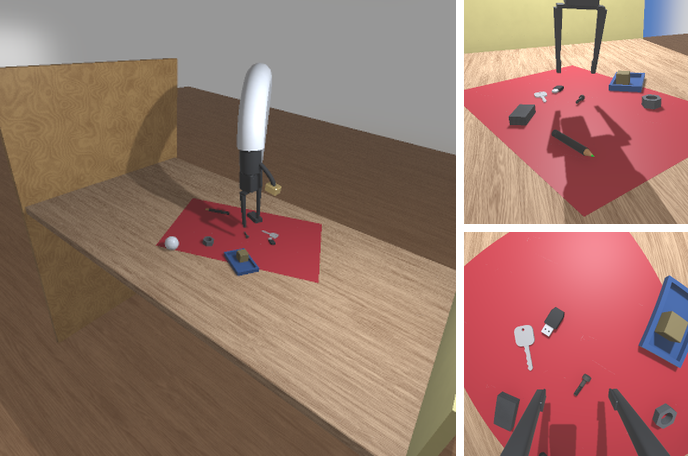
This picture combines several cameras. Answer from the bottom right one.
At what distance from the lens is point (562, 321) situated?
0.643ft

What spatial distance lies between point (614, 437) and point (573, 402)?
9.3 cm

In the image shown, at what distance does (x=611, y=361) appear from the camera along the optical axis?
7.82 inches

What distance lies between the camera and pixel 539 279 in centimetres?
19.1

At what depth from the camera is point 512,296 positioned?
19.5cm

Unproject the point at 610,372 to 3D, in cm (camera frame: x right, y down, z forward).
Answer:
(4.5, 3.7, 20.0)

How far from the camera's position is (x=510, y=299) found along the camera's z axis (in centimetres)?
19.6

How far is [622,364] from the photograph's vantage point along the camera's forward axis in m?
0.198

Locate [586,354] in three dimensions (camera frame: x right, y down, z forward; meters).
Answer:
(0.014, 0.014, 0.199)

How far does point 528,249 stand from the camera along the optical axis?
0.613ft

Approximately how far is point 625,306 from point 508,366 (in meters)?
0.178

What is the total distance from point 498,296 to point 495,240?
3.86 inches

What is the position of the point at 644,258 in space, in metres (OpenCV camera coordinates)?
(0.097, -0.118, 0.181)

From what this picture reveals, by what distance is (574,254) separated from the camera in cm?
18.6

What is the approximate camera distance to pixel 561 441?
216mm
